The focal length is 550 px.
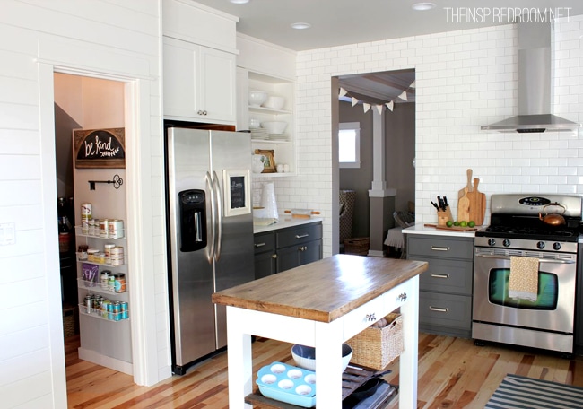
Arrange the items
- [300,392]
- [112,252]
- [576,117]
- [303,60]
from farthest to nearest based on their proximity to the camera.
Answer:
[303,60], [576,117], [112,252], [300,392]

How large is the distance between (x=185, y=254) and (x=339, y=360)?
2070 mm

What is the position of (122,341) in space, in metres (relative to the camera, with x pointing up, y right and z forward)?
(-1.01, -1.25, 4.04)

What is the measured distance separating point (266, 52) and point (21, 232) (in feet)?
10.7

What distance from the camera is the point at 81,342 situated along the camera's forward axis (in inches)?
173

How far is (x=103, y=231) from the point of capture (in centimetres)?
397

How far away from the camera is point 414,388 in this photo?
3061 millimetres

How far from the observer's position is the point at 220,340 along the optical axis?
4.35 meters

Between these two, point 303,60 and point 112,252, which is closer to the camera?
point 112,252

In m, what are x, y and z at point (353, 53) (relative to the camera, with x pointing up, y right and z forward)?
(1.56, 0.64, 5.66)

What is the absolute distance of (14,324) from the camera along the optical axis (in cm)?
303

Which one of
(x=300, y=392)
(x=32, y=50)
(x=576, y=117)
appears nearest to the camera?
(x=300, y=392)

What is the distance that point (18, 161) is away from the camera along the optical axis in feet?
9.88

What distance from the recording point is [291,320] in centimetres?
227

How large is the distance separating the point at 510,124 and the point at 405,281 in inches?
90.1

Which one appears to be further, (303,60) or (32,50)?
(303,60)

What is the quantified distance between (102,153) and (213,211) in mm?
910

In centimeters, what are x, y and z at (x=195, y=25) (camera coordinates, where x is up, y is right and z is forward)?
(139, -74, 427)

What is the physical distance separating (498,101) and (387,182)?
441 centimetres

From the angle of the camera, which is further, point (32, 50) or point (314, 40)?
point (314, 40)

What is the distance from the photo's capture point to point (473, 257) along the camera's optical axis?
4.66 m

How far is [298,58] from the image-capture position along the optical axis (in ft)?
19.7

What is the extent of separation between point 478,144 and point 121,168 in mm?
3203
